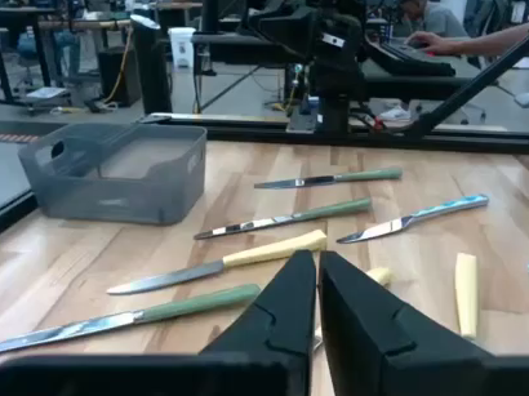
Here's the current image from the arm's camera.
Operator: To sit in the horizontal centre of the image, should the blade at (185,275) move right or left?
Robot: Right.
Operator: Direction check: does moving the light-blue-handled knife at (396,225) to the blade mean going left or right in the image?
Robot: Left.
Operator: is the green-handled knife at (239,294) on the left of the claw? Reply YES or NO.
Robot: YES.
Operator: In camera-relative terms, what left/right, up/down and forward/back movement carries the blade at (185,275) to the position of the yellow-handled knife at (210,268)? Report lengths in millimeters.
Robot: Right: 23mm, then up: 5mm, then forward: 8mm.
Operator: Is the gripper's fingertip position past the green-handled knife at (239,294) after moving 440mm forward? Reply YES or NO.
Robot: YES.
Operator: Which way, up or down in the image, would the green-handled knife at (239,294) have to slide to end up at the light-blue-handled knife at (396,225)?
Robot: Up.
